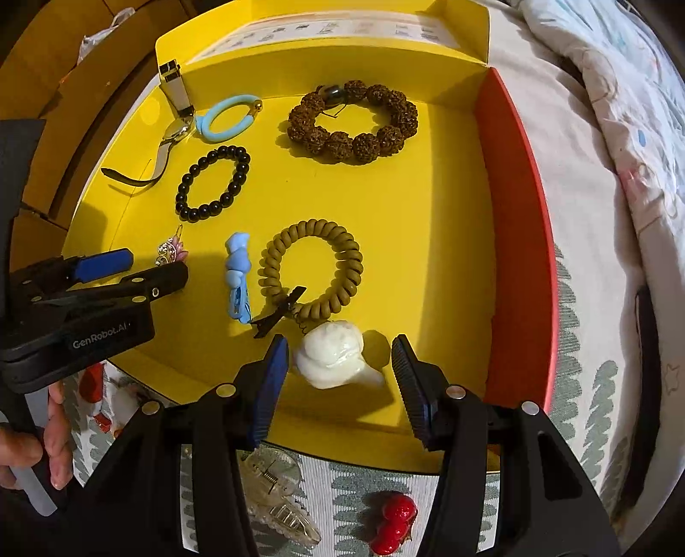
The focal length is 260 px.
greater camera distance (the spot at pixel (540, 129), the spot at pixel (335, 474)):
the spot at pixel (540, 129)
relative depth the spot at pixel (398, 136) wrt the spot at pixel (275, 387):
6.2 centimetres
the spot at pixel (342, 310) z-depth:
13.9 centimetres
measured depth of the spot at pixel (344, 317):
13.8 centimetres
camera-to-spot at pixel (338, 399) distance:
12.7 centimetres
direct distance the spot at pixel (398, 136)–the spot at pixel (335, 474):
21.2 centimetres
